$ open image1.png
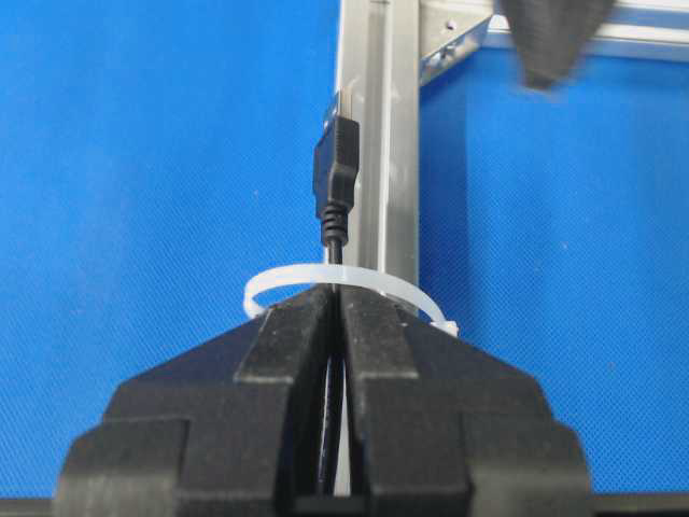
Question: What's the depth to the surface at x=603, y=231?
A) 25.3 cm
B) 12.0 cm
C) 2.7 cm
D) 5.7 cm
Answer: A)

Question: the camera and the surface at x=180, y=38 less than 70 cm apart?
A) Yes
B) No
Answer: A)

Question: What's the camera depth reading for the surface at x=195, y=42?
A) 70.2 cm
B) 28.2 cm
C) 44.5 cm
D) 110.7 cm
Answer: B)

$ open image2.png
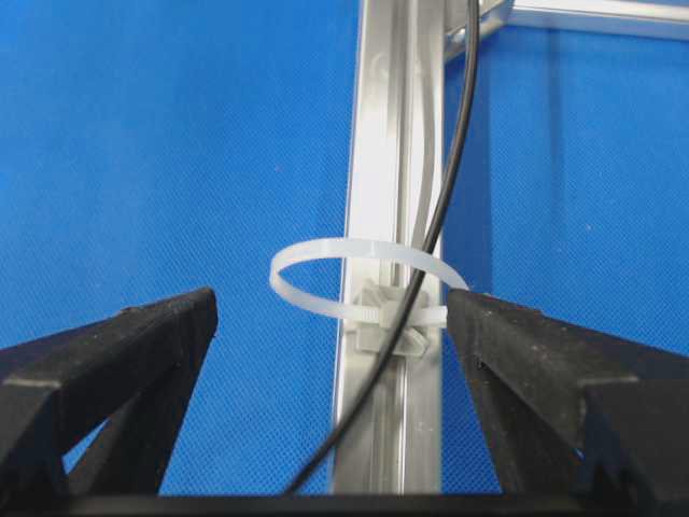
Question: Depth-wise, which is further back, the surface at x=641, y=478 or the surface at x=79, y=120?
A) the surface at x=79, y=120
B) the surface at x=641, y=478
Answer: A)

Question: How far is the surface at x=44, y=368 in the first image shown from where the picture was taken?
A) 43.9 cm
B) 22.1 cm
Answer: B)

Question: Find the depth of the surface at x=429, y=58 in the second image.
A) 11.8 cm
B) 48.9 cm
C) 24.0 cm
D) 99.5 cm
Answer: C)

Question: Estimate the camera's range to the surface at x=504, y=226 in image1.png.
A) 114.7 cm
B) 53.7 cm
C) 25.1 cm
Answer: C)

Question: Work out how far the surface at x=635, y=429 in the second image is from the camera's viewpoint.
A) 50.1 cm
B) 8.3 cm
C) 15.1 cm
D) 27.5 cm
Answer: B)

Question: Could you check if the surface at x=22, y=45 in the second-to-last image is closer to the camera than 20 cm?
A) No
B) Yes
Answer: A)

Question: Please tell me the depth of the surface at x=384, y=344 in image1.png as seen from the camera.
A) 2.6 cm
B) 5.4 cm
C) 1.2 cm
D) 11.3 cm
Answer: D)

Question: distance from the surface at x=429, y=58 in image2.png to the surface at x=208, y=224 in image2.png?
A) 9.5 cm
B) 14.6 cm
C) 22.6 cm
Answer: A)

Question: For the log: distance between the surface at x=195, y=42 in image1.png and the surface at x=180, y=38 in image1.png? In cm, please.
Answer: 0.6 cm

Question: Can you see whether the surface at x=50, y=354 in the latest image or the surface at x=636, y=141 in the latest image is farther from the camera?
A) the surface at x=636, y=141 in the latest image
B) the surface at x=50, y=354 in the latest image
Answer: A)

